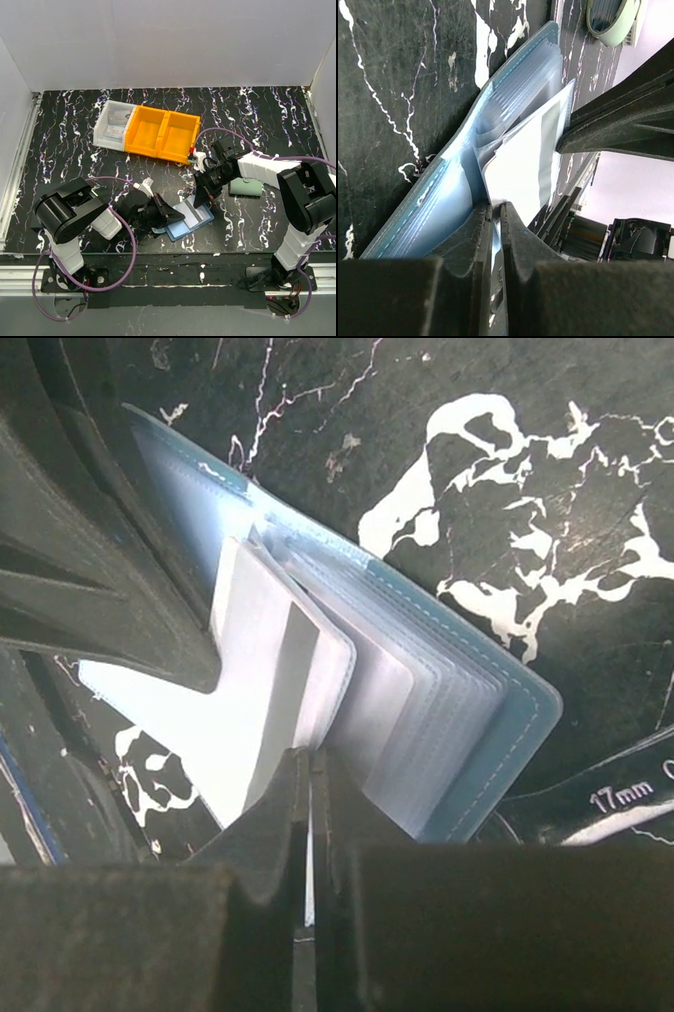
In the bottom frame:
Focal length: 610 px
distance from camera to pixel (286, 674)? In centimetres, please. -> Pixel (286, 674) sits about 14.9 centimetres away.
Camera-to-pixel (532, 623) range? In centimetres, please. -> It's about 13.4 centimetres away.
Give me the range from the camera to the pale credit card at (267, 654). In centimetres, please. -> 15.3 centimetres or so.
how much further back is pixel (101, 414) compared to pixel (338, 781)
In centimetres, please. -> Around 4.0 centimetres, I think.
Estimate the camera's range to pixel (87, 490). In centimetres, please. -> It's 14.9 centimetres away.
